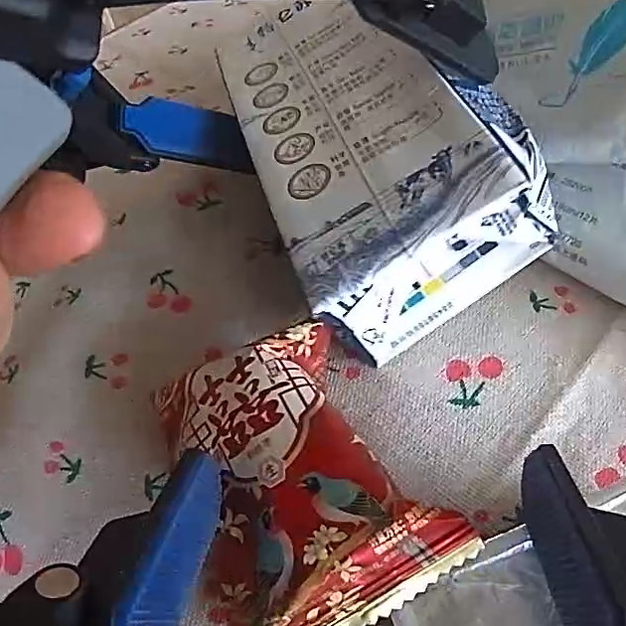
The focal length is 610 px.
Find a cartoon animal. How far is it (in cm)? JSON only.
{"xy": [336, 498], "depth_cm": 11.0}
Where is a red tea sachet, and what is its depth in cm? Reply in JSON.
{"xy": [320, 547], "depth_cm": 10.4}
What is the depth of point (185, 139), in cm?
17.2
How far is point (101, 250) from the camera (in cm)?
19.0
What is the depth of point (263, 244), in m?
0.186
